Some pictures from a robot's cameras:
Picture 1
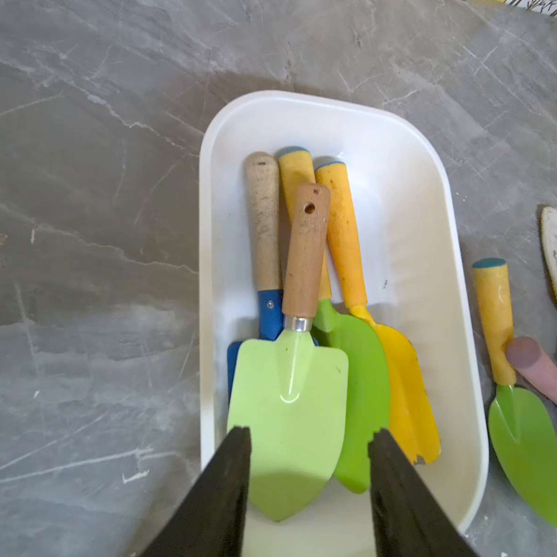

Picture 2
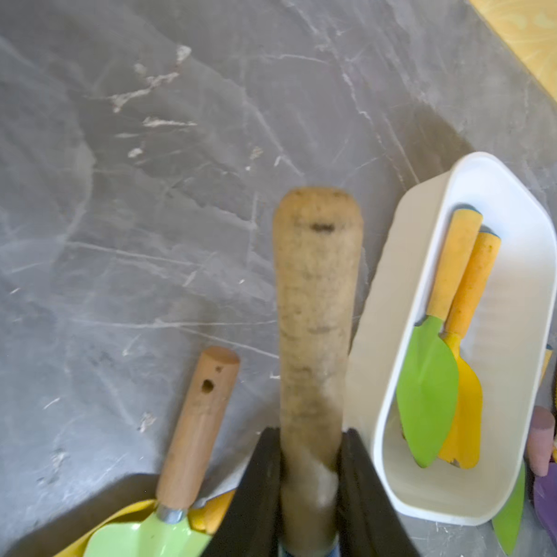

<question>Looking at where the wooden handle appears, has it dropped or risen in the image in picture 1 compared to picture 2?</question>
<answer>risen</answer>
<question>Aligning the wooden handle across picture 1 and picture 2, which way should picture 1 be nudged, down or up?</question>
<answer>down</answer>
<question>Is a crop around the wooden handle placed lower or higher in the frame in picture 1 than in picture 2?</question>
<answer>higher</answer>
